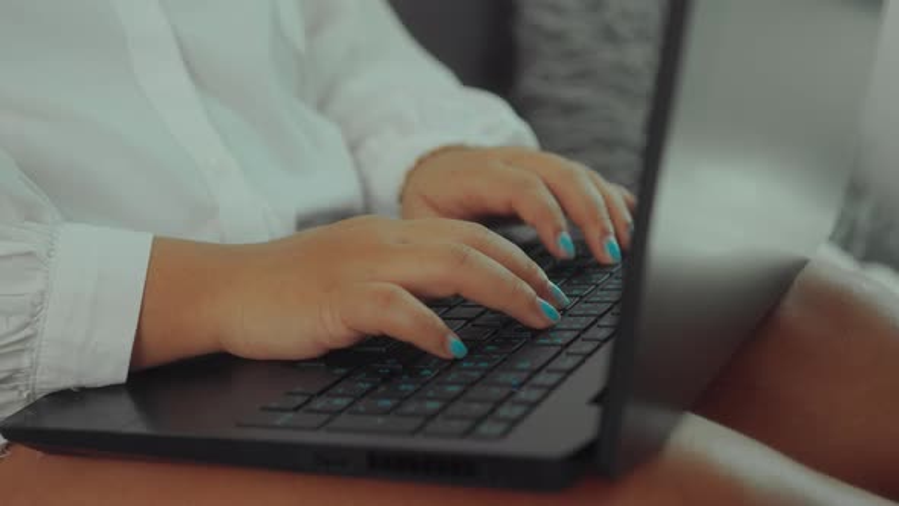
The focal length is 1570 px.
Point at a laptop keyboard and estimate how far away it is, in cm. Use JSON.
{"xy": [454, 384], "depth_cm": 65.1}
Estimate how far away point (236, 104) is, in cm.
96.5
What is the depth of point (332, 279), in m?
0.71
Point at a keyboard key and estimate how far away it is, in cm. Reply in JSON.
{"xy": [375, 424], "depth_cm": 62.2}
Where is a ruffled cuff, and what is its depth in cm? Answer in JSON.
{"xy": [90, 307], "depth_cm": 73.2}
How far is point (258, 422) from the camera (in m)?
0.65
